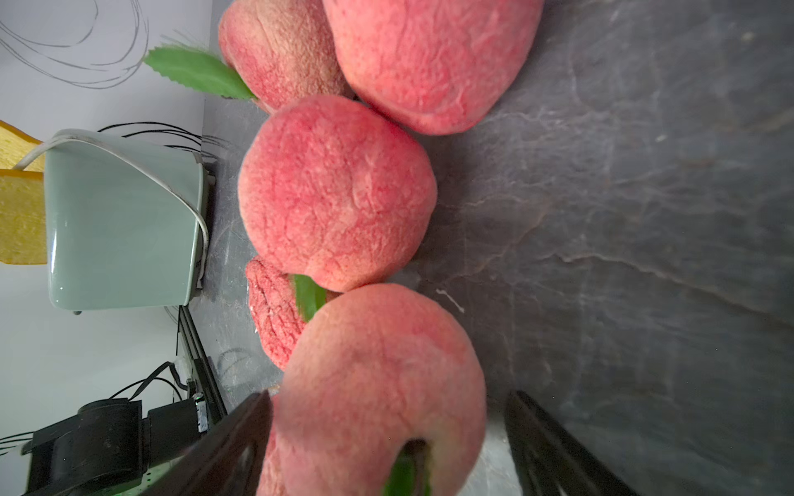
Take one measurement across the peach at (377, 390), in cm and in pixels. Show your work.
Physical span ≈ 5.9 cm
Edges: (280, 390), (484, 390)
Apparent span = 484 - 280 = 204 px
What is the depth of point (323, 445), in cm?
6.5
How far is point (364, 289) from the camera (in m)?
0.091
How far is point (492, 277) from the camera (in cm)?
10.4
